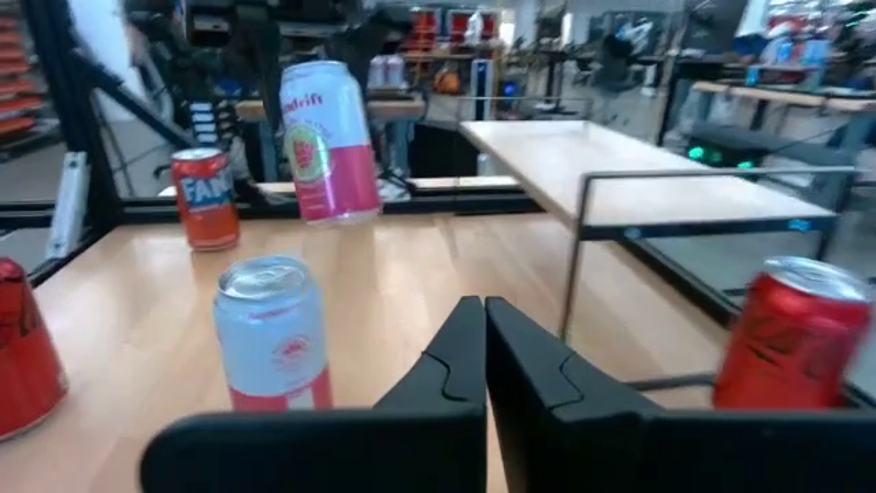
offset to the red cola can at column 801, row 326, gripper frame = Right by 8.0 inches, down by 3.2 inches, forward by 5.1 inches
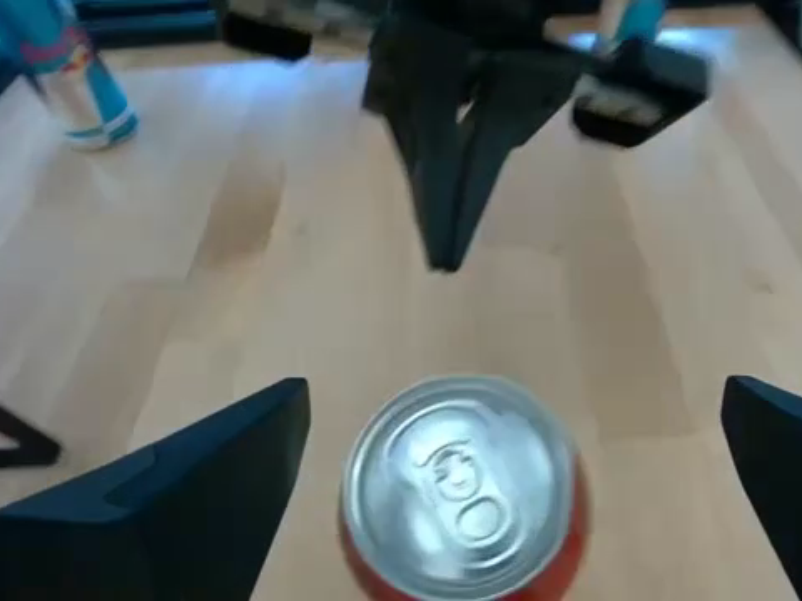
offset to the can at column 37, row 30, gripper frame = Left by 11.4 inches, up by 4.2 inches, forward by 11.9 inches
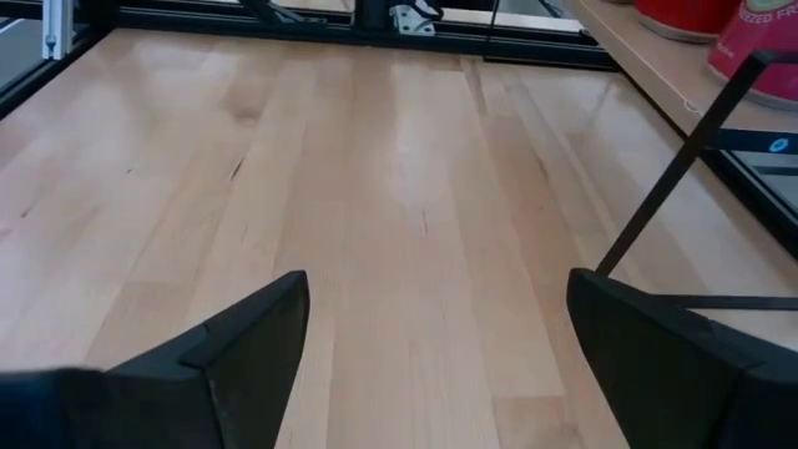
offset to the shelf board at column 663, row 62, gripper frame = Right by 5.6 inches, up by 2.4 inches, forward by 6.1 inches
